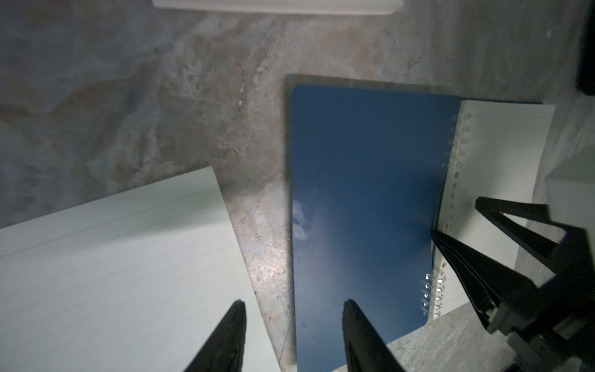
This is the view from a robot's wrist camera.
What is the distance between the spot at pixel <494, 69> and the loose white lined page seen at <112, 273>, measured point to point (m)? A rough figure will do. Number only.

0.33

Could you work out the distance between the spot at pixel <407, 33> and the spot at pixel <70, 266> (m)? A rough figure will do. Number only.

0.25

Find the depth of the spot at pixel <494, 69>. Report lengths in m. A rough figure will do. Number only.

0.19

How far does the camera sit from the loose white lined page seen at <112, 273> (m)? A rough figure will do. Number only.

0.12

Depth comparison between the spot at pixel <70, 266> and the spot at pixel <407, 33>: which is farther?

spot at pixel <407, 33>

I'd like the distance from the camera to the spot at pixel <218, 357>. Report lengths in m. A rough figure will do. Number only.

0.06

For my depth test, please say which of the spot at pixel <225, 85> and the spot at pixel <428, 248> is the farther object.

spot at pixel <428, 248>

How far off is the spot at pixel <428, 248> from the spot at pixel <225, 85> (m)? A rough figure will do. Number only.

0.23

